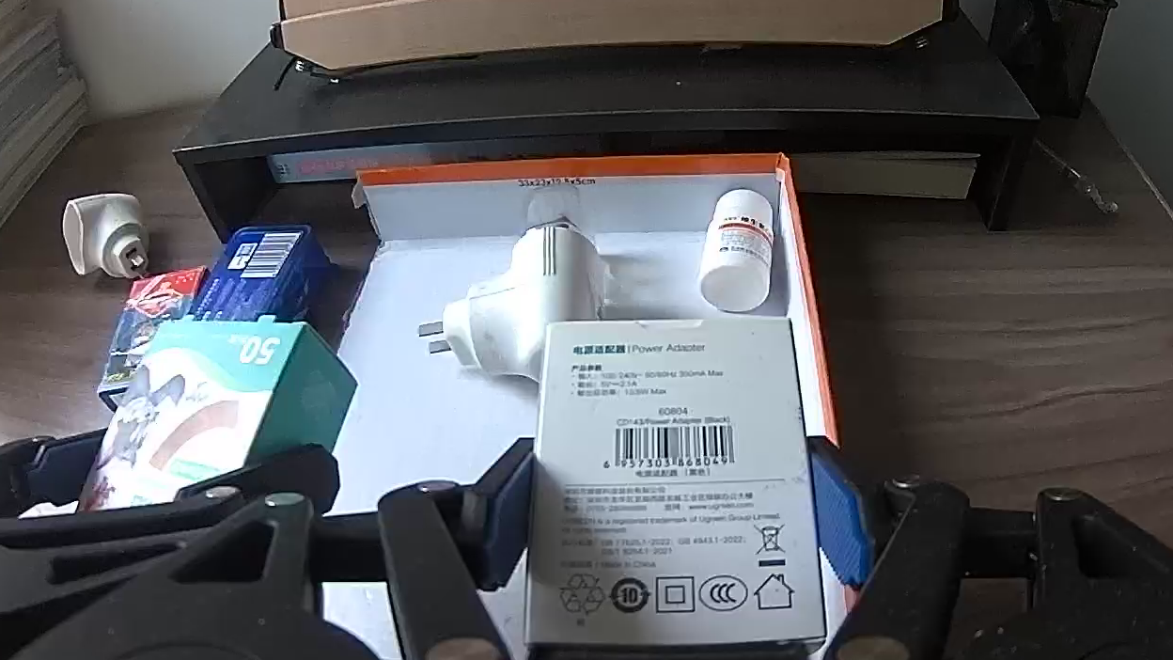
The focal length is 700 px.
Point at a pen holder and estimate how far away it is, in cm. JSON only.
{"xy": [1047, 35], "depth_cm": 41.8}
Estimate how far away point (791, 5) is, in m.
0.343
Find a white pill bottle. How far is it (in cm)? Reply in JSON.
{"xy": [739, 239], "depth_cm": 32.0}
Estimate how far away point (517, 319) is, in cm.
27.6
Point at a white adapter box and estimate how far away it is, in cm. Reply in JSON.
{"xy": [671, 502], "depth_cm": 12.2}
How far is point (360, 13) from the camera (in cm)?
35.0
